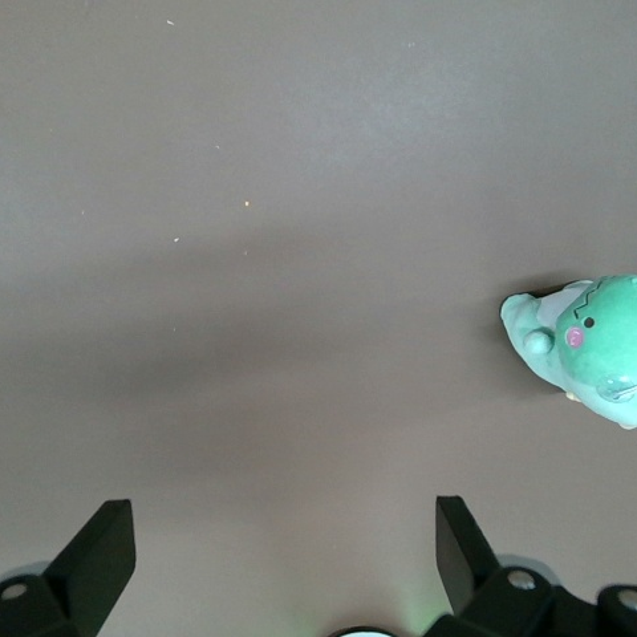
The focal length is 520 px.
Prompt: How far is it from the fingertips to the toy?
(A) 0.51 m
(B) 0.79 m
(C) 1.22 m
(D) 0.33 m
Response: (D) 0.33 m

